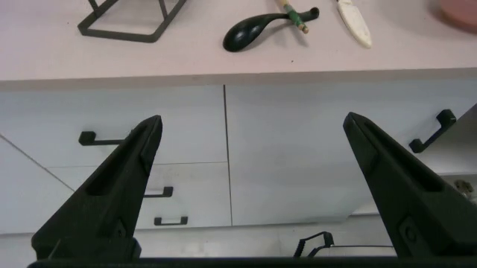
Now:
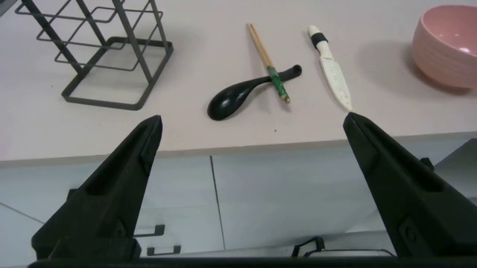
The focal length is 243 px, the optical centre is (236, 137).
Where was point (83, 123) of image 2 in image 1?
[97, 52]
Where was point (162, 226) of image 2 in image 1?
[171, 189]
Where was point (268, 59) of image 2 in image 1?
[285, 2]
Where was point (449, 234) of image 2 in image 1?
on the gripper
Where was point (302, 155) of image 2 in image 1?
[319, 95]
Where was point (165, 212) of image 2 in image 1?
[174, 169]
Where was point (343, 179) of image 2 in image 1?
hidden
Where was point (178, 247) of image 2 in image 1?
[185, 218]
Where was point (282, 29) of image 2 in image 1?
out of view
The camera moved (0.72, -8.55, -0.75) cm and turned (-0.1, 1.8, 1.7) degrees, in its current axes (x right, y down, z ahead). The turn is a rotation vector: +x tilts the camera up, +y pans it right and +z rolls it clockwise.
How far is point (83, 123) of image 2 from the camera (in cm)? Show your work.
Same point in image 1: (97, 52)
Lens distortion: small
Corrected for the turn = (97, 52) rotated by (0.1, -1.8, -1.7) degrees = (84, 54)
Shift in y = 54 − 123 = -69 px
Pixels from centre = 54 − 137 = -83 px
Depth = (focal length × move down − pixels from centre × move ahead) / shift = (243 × (-8.55) − (-83) × (-0.75)) / (-69) = (-2077.65 − 62.25) / (-69) = -2139.9 / (-69) = 31.0 cm
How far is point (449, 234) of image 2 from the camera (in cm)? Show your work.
Same point in image 1: it moves with the camera, so can't triangulate
Depth by eye ≈ 6.4 cm
